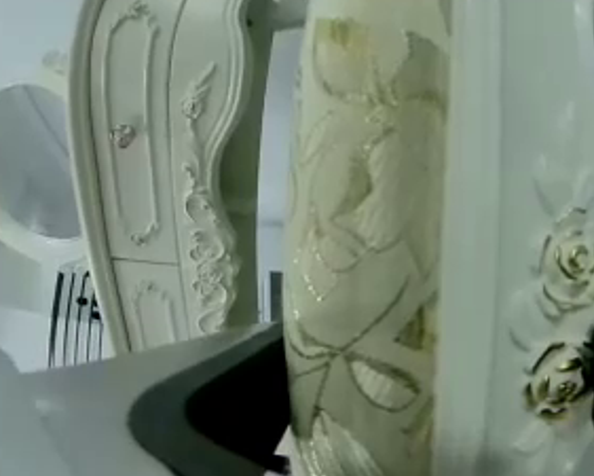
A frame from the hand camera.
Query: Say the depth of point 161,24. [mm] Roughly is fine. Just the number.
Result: 373
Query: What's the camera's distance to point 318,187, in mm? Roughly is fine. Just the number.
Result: 66
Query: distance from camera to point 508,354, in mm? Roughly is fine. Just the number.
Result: 57
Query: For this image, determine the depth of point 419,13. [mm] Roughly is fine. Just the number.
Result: 53
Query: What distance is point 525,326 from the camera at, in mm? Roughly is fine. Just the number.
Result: 56
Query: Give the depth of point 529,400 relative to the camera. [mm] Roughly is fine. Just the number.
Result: 58
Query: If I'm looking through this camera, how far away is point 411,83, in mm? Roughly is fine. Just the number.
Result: 56
